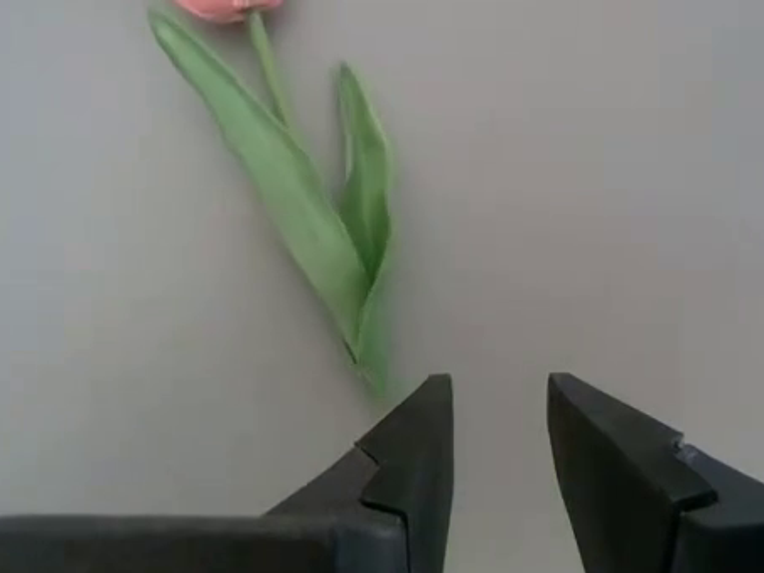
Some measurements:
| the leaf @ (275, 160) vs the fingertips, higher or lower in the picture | higher |
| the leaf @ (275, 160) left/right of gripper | left |
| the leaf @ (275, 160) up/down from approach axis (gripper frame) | up by 4 cm |
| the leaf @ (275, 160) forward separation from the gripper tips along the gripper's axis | 6 cm |
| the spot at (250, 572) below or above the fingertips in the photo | below |
